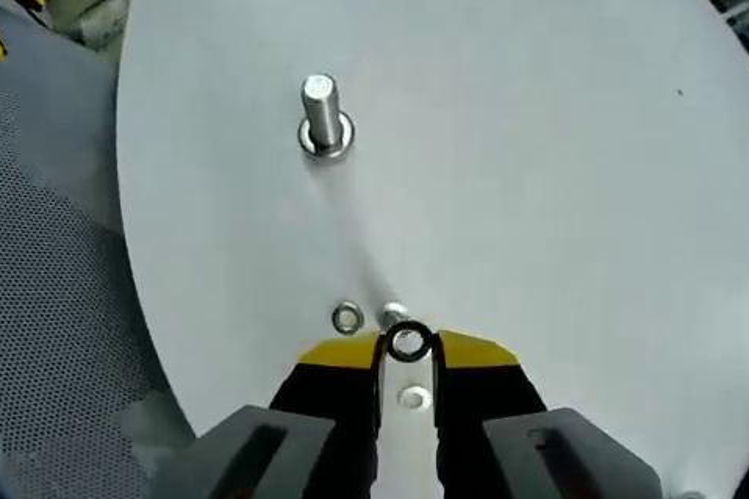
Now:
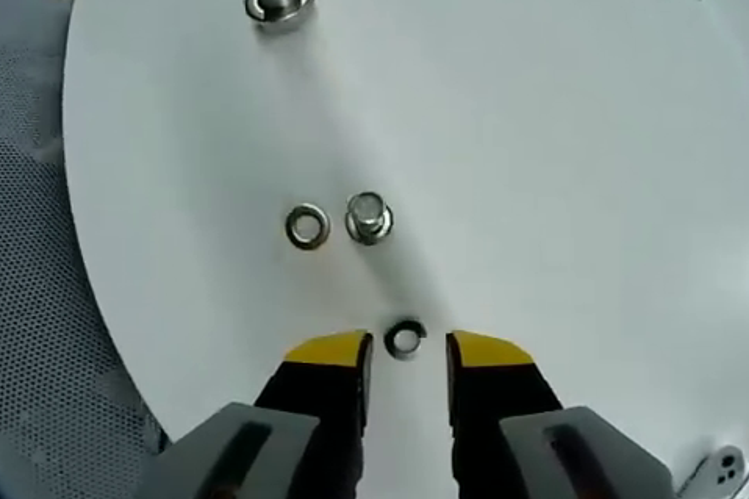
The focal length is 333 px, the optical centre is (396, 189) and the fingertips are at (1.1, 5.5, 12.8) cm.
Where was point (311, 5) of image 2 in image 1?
[352, 141]
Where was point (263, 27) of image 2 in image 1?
[312, 157]
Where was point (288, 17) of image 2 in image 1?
[334, 155]
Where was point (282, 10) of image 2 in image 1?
[329, 147]
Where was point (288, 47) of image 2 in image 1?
[332, 178]
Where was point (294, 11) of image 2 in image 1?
[339, 150]
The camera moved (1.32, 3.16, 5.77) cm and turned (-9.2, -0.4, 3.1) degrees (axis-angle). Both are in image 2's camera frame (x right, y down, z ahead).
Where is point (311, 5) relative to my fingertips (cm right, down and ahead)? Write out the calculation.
Same point in image 1: (352, 141)
Lens distortion: too large to triangulate
Depth ≈ 14.6 cm
Right of the camera ≈ -4.3 cm
Down from the camera ≈ -9.3 cm
Offset = (right, down, depth) - fingertips = (-4.3, -9.3, 14.6) - (1.1, 5.5, 12.8) = (-5.4, -14.8, 1.8) cm
Is that point where the fingertips would close? no
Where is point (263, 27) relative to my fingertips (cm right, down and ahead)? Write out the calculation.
Same point in image 1: (312, 157)
Lens distortion: too large to triangulate
Depth ≈ 14.9 cm
Right of the camera ≈ -6.9 cm
Down from the camera ≈ -8.5 cm
Offset = (right, down, depth) - fingertips = (-6.9, -8.5, 14.9) - (1.1, 5.5, 12.8) = (-8.0, -14.0, 2.1) cm
Is that point where the fingertips would close? no
